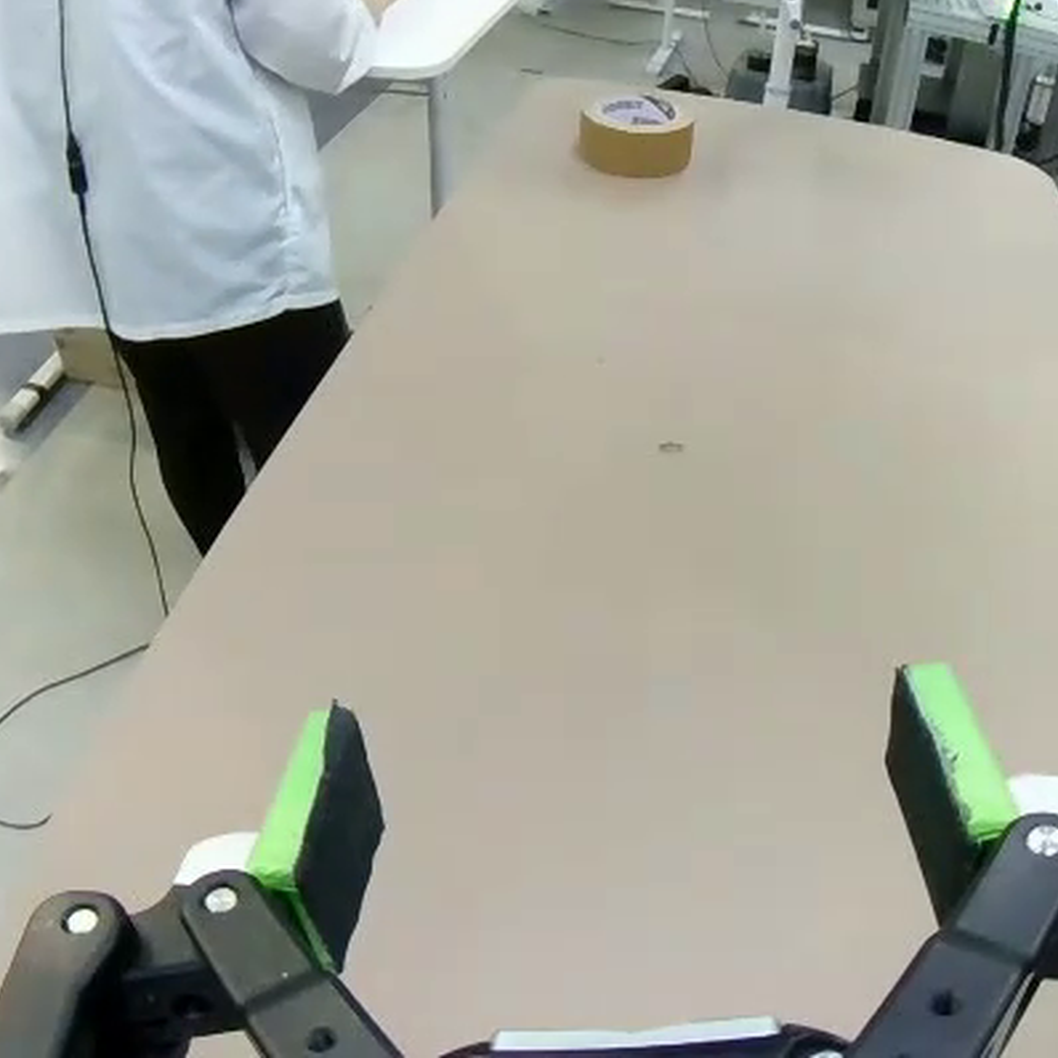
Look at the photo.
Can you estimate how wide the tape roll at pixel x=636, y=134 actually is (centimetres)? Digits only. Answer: 10.5
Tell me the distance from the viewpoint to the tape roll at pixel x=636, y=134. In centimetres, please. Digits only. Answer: 84.9
